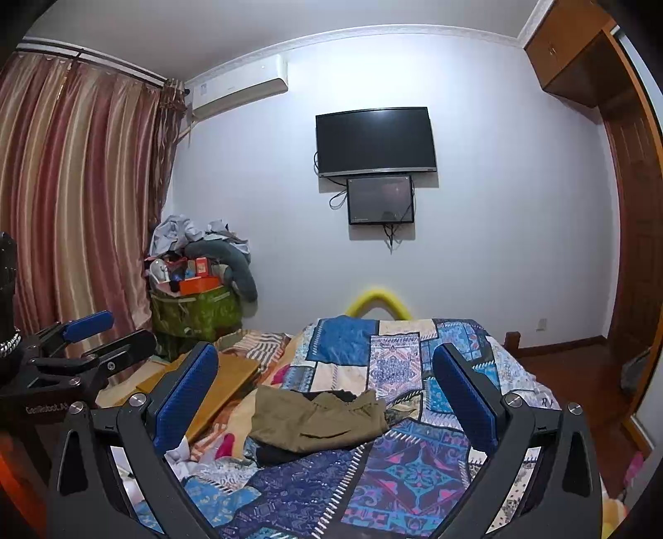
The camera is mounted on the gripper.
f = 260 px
point column 448, row 273 further from lens than point column 362, row 333
Yes
What's the z-distance of point column 502, row 256 from the camera in cm? Round it. Don't use digits.
One hundred thirty-six centimetres
Say the depth of point column 170, row 309. (Unit: cm) Round it. Don't use digits.
One hundred forty-nine centimetres
Pick the farther one: point column 434, row 157 or point column 309, row 192.
Point column 309, row 192
Quick sanity check: point column 441, row 200 more than 200 centimetres out from the camera?
No
